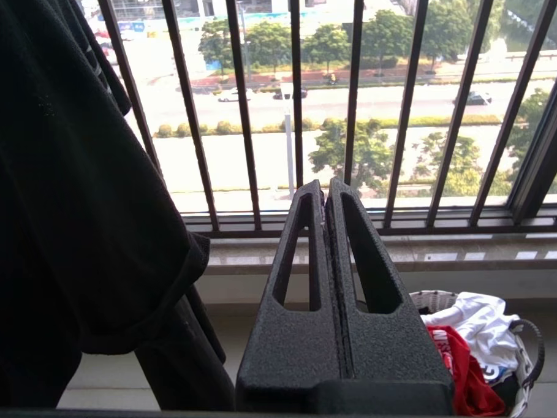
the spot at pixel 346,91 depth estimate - 91.1 cm.
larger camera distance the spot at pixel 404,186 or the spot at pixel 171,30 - The spot at pixel 404,186.
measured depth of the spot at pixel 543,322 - 123.8 cm.
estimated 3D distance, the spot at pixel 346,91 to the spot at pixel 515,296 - 86.0 cm.
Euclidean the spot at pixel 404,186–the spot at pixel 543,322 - 66.1 cm.
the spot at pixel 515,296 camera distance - 122.6 cm.
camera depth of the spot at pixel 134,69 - 90.2 cm.
